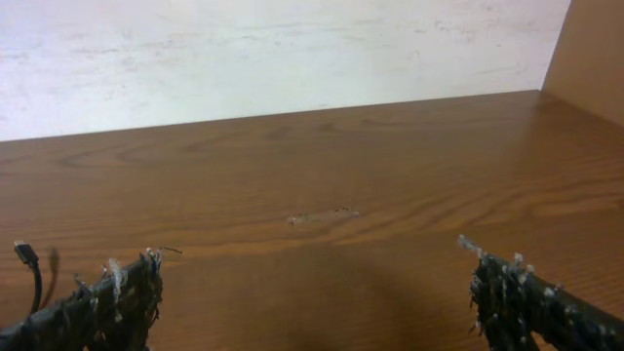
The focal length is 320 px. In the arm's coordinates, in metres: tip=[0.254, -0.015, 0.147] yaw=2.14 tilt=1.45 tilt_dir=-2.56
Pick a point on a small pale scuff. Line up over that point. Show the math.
Small pale scuff: at (322, 214)
Spot straight below the gripper: below the image
Gap right in the image ≈ 0.002 m
Gap up in the image ≈ 0.221 m
Image right, in the arm's axes = (cos(yaw), sin(yaw)) = (cos(2.14), sin(2.14)) = (-0.539, 0.842)
Image up, in the arm's axes = (-sin(yaw), cos(yaw)) = (-0.842, -0.539)
Move = gap right · image right + gap up · image up = 0.002 · (-0.539, 0.842) + 0.221 · (-0.842, -0.539) = (-0.187, -0.117) m
Goal = tip + move = (0.254, -0.015) + (-0.187, -0.117) = (0.067, -0.132) m
Length of the move = √((-0.187)² + (-0.117)²) = 0.221 m
Lined up before the move (within 0.02 m)? 0.221 ≥ 0.02, so no
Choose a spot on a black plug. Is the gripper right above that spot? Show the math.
Black plug: at (27, 255)
Spot straight below the gripper: below the image
Gap right in the image ≈ -0.295 m
Gap up in the image ≈ 0.160 m
Image right, in the arm's axes = (cos(yaw), sin(yaw)) = (cos(2.14), sin(2.14)) = (-0.539, 0.842)
Image up, in the arm's axes = (-sin(yaw), cos(yaw)) = (-0.842, -0.539)
Move = gap right · image right + gap up · image up = -0.295 · (-0.539, 0.842) + 0.160 · (-0.842, -0.539) = (0.024, -0.335) m
Goal = tip + move = (0.254, -0.015) + (0.024, -0.335) = (0.278, -0.350) m
Length of the move = √(0.024² + (-0.335)²) = 0.336 m
Lined up (within 0.02 m)? 0.336 ≥ 0.02, so no
